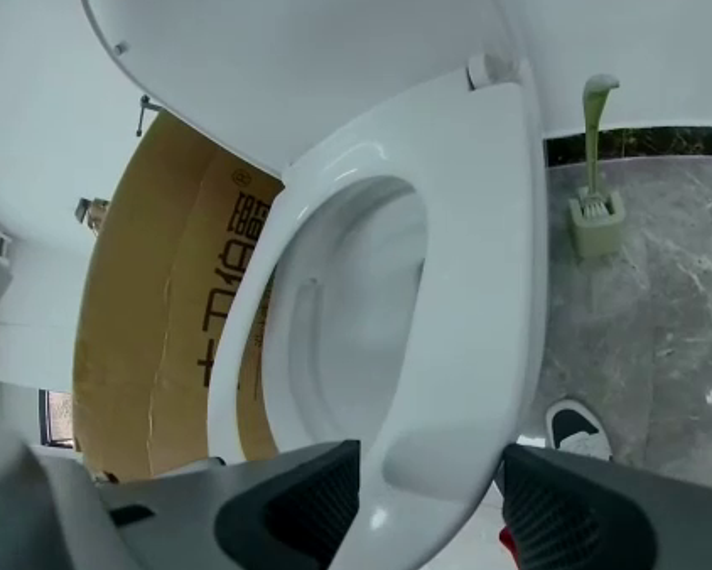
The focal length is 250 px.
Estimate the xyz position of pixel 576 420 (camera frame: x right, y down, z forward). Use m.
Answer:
(0.363, 0.229, 0.287)

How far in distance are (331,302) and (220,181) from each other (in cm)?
29.4

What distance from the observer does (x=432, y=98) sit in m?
0.159

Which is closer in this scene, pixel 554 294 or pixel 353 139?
pixel 353 139

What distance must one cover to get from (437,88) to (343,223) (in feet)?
0.723

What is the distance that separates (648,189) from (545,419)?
0.544 m

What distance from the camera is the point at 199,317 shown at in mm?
405

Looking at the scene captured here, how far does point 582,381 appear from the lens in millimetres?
323

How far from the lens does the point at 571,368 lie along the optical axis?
0.347m

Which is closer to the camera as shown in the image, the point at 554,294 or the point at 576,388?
the point at 576,388

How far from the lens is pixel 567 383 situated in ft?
1.123

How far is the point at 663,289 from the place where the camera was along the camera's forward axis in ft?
0.821

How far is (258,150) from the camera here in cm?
35.3

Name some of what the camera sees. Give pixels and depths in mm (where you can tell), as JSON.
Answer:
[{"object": "seat", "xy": [458, 268]}, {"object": "toilet brush", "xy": [594, 209], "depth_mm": 313}]

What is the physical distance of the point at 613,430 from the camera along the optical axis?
0.251 m

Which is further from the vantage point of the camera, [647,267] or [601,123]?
[601,123]

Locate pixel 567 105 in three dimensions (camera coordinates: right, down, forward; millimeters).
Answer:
(371, -368, 333)

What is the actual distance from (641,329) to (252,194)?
2.491 feet
